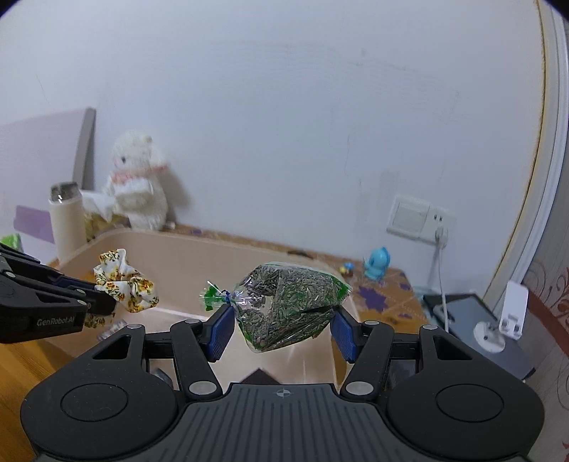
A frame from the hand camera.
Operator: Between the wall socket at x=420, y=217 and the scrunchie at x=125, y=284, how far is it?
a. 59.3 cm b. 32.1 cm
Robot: a.
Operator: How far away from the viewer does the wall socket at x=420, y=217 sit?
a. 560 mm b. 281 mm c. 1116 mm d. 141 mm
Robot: a.
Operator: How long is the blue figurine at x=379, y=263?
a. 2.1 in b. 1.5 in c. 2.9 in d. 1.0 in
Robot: c.
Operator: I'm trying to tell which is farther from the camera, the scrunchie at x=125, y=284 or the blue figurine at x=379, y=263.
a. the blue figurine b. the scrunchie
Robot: a.
